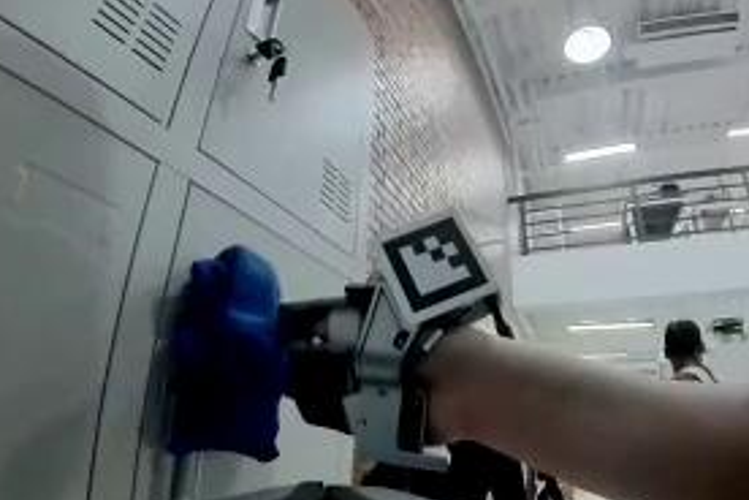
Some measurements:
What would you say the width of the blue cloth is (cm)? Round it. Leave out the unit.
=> 8
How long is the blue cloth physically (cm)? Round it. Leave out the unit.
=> 14
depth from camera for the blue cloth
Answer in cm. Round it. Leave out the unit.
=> 26
